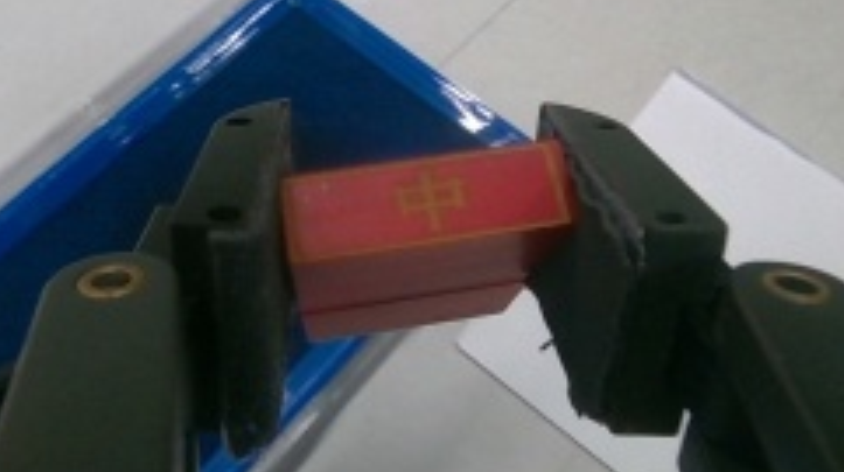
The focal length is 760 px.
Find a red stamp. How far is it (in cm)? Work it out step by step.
Location: (429, 246)
Endpoints: (287, 259), (571, 219)
Apparent size = √((571 - 287)² + (259 - 219)²) = 287 px
Real size ≈ 3.0 cm
Distance = focal length · real size / apparent size = 760 · 3.0 / 287 = 7.9 cm
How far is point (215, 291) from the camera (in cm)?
7.3
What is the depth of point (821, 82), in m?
0.223
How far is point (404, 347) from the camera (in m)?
0.182
